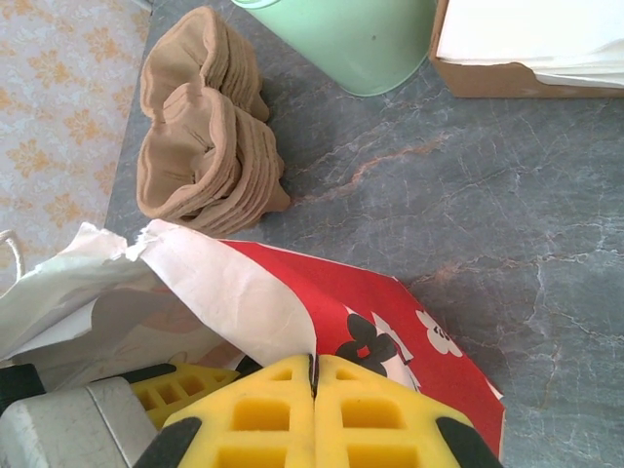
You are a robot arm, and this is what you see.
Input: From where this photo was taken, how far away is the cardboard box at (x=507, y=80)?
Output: The camera is 24.2 cm from the cardboard box at (x=507, y=80).
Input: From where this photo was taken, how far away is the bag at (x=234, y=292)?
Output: The camera is 8.3 cm from the bag at (x=234, y=292).
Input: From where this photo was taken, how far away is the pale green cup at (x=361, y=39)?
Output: The camera is 26.8 cm from the pale green cup at (x=361, y=39).
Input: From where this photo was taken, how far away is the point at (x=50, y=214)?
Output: The camera is 61.8 cm from the point at (x=50, y=214).
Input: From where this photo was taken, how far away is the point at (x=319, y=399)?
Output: The camera is 6.9 cm from the point at (x=319, y=399).
